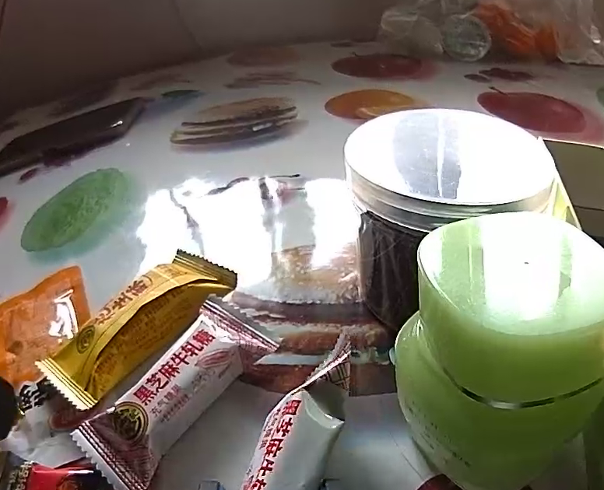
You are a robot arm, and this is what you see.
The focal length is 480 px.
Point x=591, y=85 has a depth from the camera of 364 mm.
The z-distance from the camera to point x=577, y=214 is 205 mm.
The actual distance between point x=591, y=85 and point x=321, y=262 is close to 342 mm.
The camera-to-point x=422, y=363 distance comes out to 109 mm.
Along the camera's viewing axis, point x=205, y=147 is 320 mm out.
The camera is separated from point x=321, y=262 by 205 mm.
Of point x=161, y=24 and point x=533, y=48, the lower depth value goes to point x=533, y=48.
